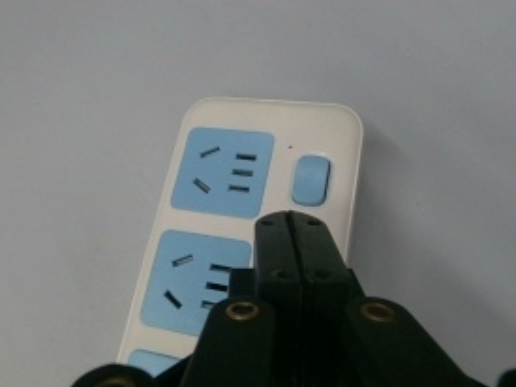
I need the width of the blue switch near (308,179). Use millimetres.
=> Approximately 11 millimetres.
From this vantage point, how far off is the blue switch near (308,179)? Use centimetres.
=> Approximately 14.3 centimetres.
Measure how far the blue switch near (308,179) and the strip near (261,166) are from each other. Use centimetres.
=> Approximately 1.8 centimetres.
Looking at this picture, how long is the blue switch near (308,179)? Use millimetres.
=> Approximately 18 millimetres.
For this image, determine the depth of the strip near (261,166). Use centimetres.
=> Approximately 14.9 centimetres.
